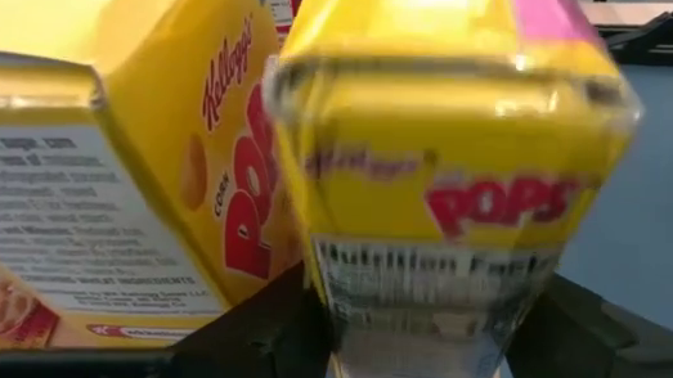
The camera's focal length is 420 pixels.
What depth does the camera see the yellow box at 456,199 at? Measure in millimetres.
50 millimeters
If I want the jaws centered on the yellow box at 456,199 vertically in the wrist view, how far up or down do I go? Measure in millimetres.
Up by 37 millimeters
